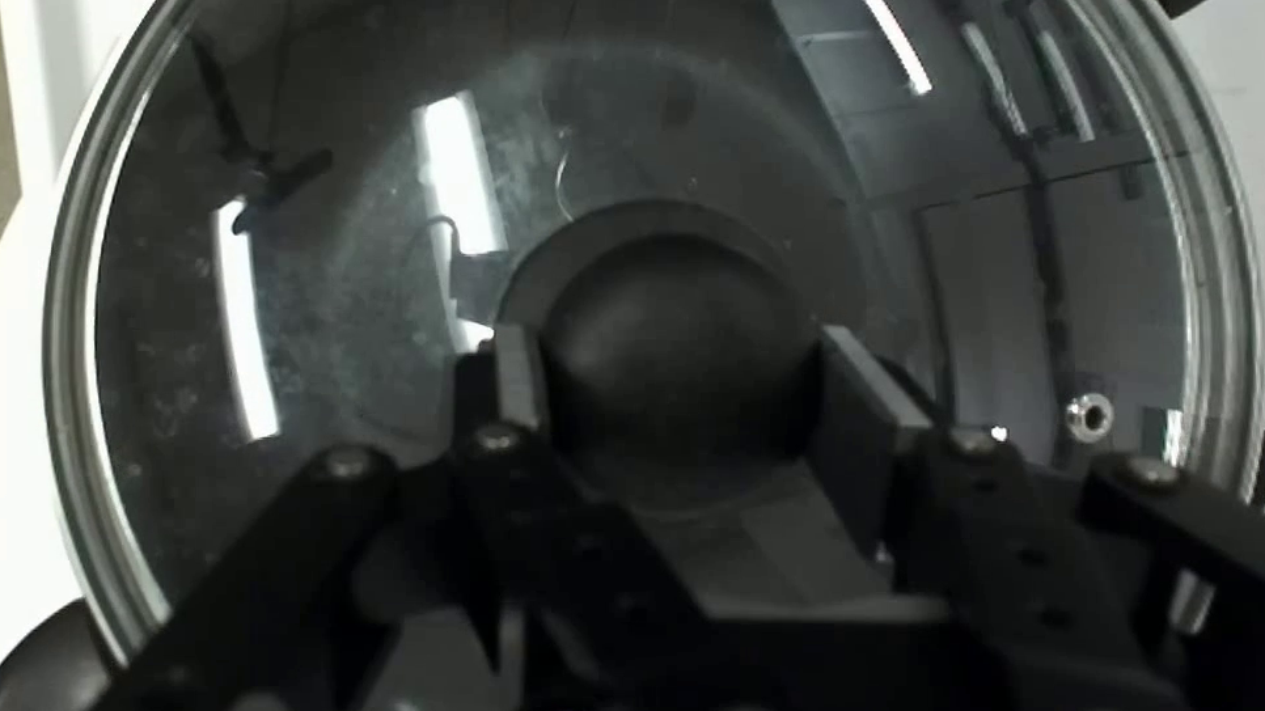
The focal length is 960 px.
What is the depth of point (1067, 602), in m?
0.09
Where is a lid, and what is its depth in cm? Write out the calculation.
Pixel: (777, 20)
Edge pixels: (53, 262), (1195, 88)
Size in the image = √((1195 − 53)² + (262 − 88)²) = 1155 px
Actual size ≈ 23.6 cm
Distance = focal length × actual size ÷ size in the image = 960 × 23.6 ÷ 1155 = 19.6 cm
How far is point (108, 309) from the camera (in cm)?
20.7
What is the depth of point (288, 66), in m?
0.21
